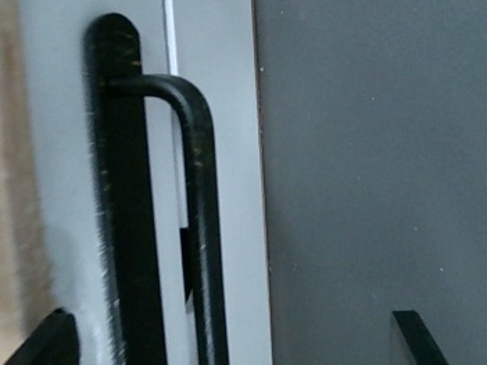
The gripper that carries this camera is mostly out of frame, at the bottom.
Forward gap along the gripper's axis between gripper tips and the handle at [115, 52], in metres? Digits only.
0.028
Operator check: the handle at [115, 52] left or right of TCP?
left
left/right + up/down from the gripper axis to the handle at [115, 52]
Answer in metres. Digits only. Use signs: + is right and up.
(-0.042, 0.092)
